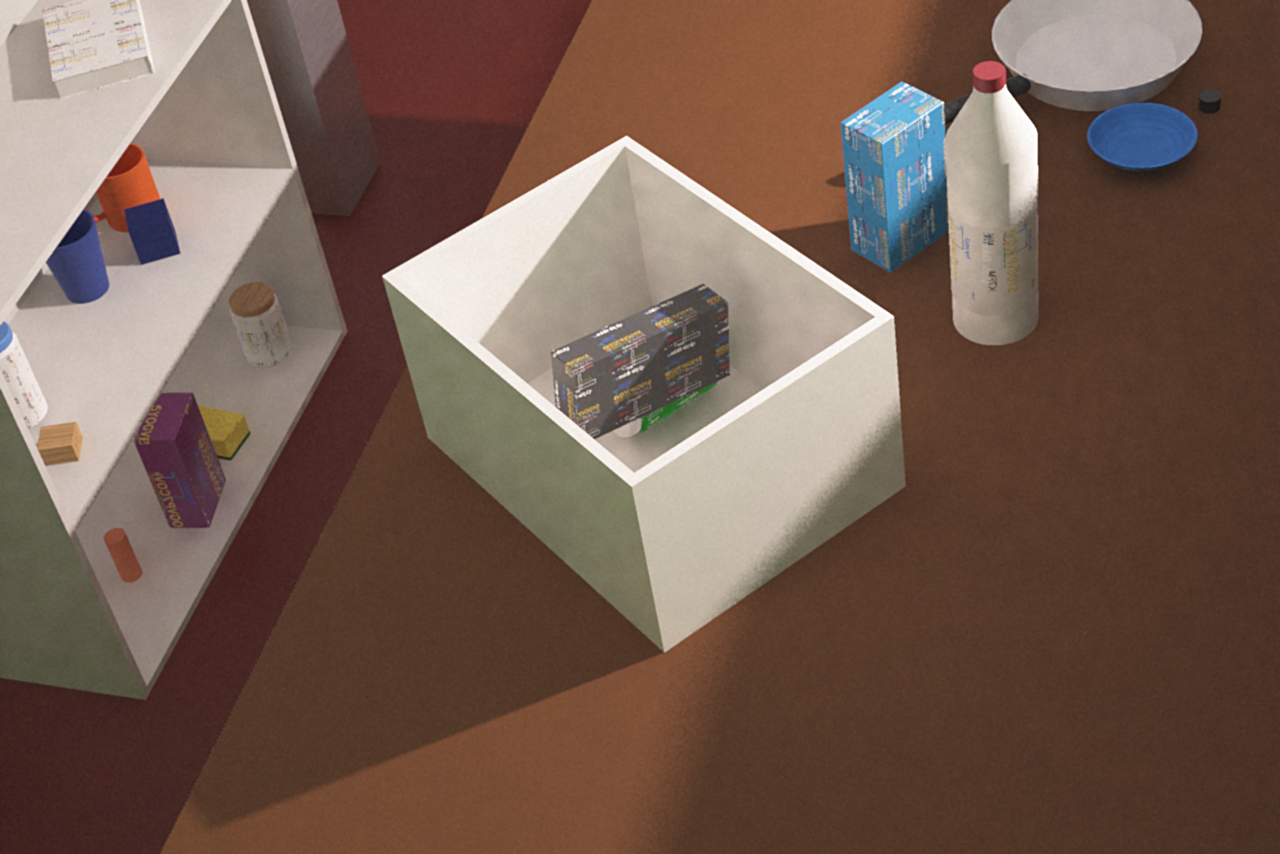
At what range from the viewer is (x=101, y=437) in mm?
2774

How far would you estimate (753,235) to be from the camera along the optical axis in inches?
80.76

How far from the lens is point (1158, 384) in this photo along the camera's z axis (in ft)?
7.028

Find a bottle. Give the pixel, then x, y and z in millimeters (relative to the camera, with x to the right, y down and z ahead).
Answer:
(993, 213), at (344, -208, 2095)

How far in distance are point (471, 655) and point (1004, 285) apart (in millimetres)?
650

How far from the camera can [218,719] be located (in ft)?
9.321

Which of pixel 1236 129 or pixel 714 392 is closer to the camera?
pixel 714 392

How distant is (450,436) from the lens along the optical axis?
2.166 meters

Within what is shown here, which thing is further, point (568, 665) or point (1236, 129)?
point (1236, 129)

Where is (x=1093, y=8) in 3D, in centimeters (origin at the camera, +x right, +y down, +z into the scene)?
(54.8, -50.6, 260.1)

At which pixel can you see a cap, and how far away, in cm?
(1209, 101), 243.1 cm

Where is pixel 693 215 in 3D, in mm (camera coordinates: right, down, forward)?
(53, -210, 2133)

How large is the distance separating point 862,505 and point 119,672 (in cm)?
122.8

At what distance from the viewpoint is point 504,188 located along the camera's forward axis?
251.9 centimetres

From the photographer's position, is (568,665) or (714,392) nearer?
(568,665)

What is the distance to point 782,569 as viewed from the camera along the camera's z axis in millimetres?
2030

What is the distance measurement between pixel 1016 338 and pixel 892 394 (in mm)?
270

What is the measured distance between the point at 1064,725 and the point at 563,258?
70.9 centimetres

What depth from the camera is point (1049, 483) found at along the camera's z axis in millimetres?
2066
